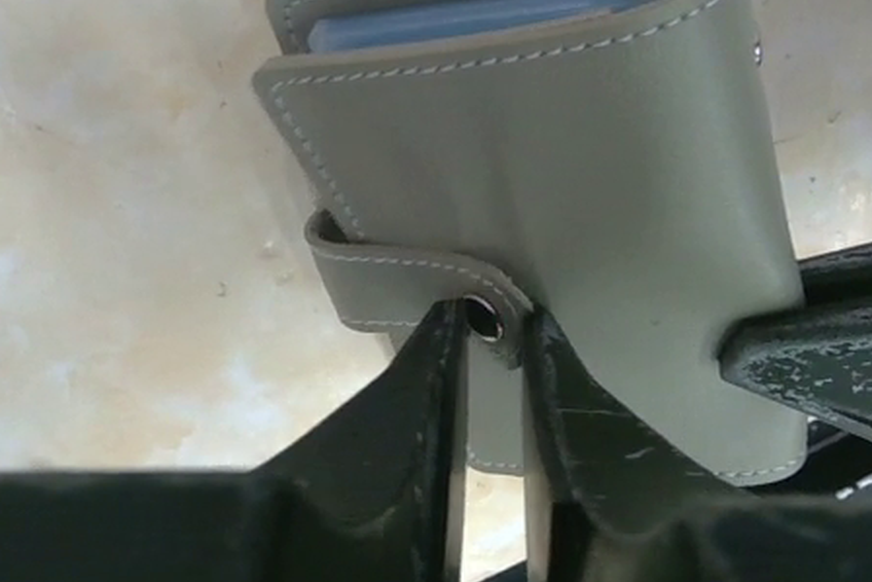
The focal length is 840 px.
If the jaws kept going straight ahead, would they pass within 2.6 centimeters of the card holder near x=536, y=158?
no

